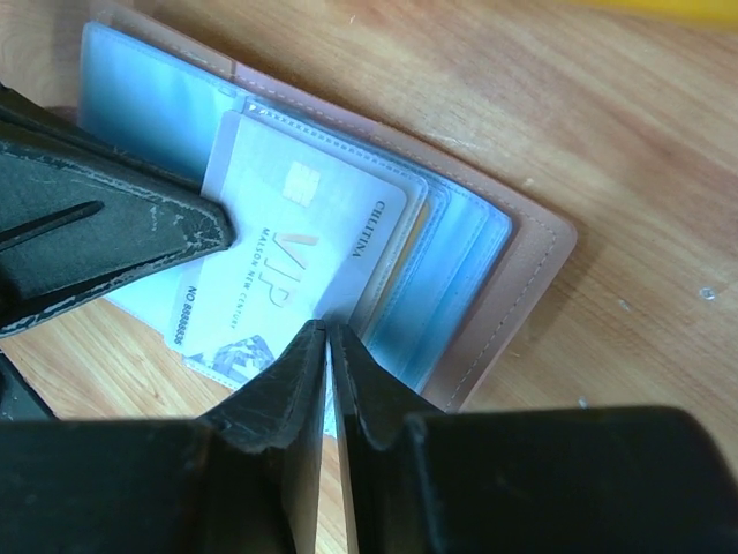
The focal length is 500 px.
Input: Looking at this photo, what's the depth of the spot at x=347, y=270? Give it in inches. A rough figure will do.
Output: 6in.
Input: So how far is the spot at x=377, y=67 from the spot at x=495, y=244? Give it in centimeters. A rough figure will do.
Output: 6cm.
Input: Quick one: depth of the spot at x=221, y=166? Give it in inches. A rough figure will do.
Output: 5in.
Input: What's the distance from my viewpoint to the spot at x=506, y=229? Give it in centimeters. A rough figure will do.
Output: 12cm.
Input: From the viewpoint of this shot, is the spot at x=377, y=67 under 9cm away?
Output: No.
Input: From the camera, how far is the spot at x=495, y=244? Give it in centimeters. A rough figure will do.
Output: 13cm.
